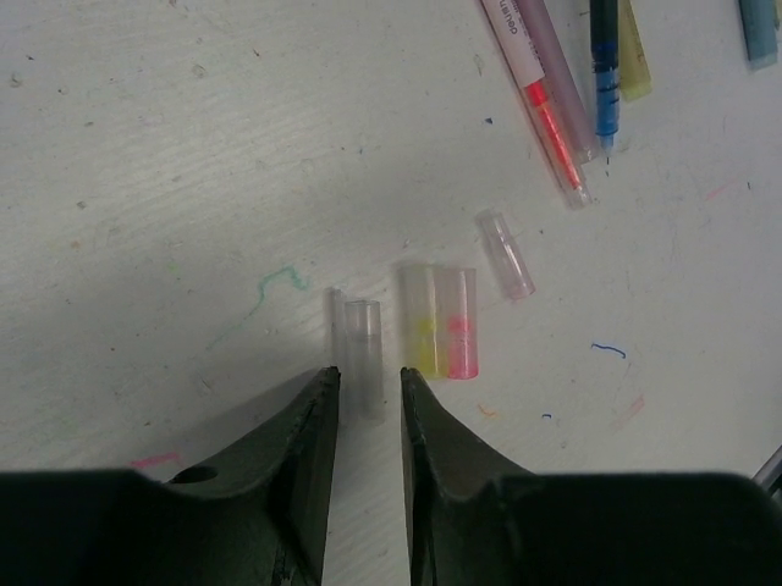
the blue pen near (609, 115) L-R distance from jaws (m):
0.095 to the right
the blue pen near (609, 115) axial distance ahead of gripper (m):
0.103
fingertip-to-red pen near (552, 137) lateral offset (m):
0.069 to the right
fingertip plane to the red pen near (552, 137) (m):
0.089
